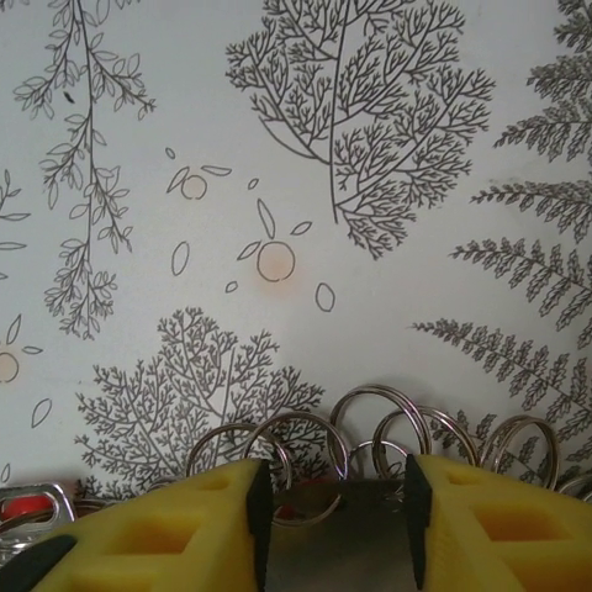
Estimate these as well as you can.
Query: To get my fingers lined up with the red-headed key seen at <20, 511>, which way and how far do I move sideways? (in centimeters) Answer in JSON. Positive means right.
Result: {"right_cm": -8}
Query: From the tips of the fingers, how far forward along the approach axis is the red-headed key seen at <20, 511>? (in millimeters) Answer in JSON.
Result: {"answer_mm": 13}
